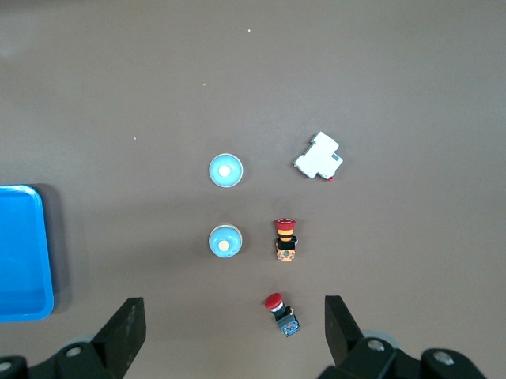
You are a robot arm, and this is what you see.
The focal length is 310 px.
left or right of the gripper, the light blue dome-shaped bell at pixel (x=225, y=238)?

left

How far to go forward till I'm level with the light blue dome-shaped bell at pixel (x=225, y=238)?

396 mm

